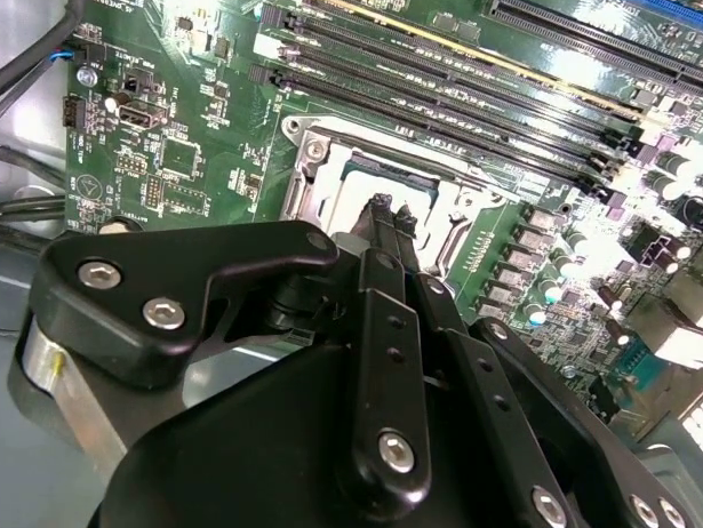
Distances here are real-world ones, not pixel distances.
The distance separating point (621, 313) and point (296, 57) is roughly 19.5 centimetres.
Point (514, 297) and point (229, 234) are 16.9 centimetres apart.
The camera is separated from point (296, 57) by 17.4 centimetres.
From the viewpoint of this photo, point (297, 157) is 19.4 centimetres away.
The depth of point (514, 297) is 22.6 centimetres.
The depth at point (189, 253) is 8.7 centimetres.
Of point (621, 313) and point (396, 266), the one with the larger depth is point (621, 313).
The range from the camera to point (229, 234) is 9.8 centimetres.
